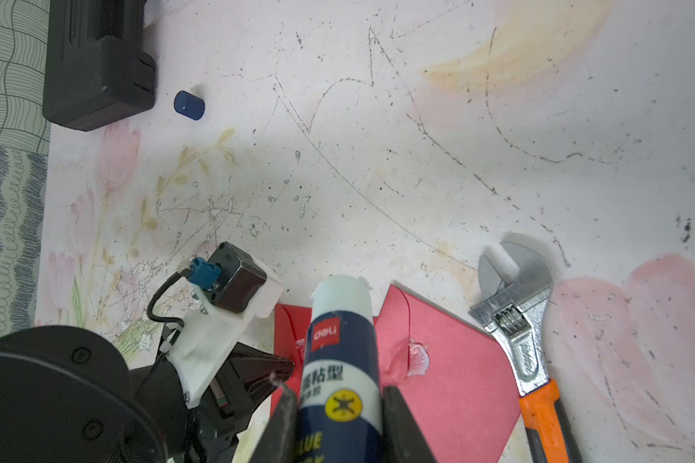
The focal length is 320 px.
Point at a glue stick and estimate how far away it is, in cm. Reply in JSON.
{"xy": [337, 452], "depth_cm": 7.0}
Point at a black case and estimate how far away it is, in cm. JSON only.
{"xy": [99, 70], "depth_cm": 38.6}
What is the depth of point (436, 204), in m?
0.24
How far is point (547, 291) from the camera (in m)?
0.20
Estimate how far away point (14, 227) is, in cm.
59.2
